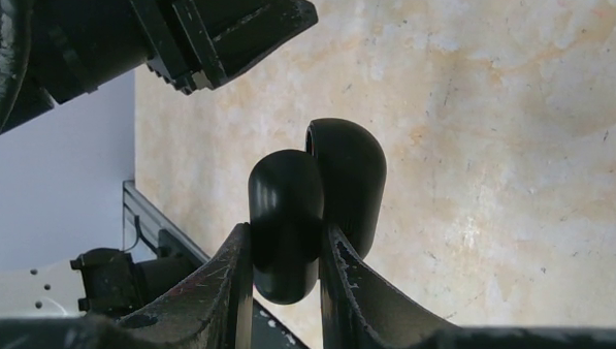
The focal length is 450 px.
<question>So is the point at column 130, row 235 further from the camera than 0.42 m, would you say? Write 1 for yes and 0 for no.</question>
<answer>1</answer>
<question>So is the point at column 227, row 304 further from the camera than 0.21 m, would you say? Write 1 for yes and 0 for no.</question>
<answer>0</answer>
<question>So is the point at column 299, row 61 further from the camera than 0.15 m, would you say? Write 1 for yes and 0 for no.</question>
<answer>1</answer>
